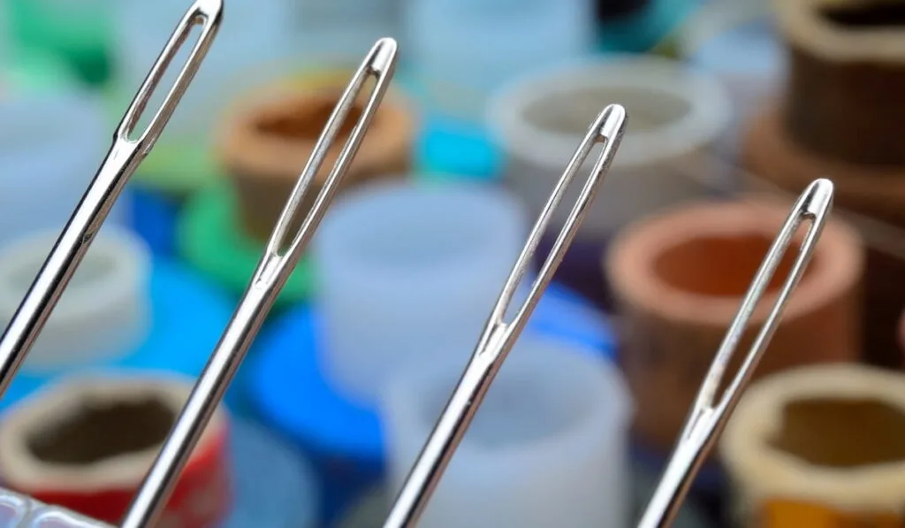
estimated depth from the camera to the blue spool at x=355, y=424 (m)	0.103
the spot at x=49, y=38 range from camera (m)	0.155
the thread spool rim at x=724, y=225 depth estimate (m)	0.105
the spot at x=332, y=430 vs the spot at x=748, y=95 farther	spot at x=748, y=95
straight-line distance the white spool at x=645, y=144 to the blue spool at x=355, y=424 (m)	0.029
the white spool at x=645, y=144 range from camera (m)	0.115
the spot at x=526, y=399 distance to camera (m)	0.097
